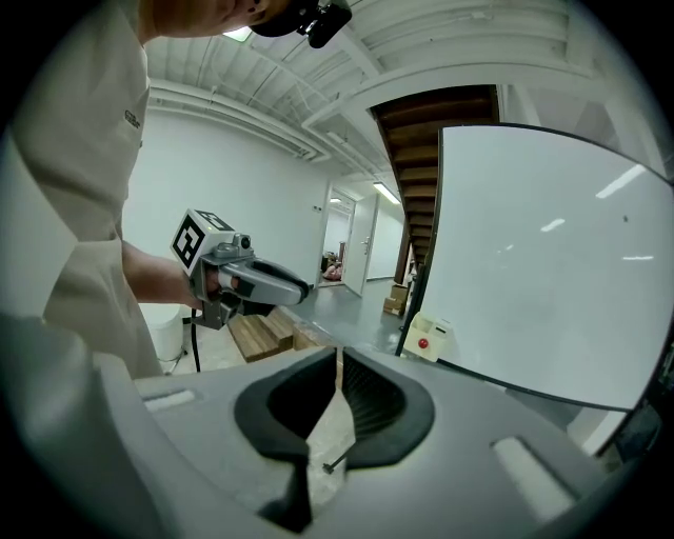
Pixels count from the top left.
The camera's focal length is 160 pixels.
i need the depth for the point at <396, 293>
241 centimeters.
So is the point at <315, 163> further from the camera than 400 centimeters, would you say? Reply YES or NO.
NO.
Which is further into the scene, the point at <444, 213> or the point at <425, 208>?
The point at <425, 208>.
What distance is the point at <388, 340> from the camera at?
157 centimeters.
